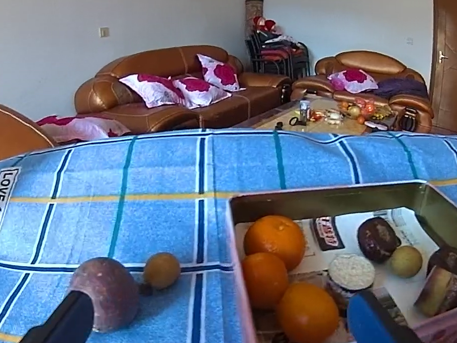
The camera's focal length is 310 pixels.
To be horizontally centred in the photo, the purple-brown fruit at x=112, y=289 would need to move right.
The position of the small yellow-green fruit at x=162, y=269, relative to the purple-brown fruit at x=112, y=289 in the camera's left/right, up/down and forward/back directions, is 0.9in to the right, 0.2in up and 1.7in forward.
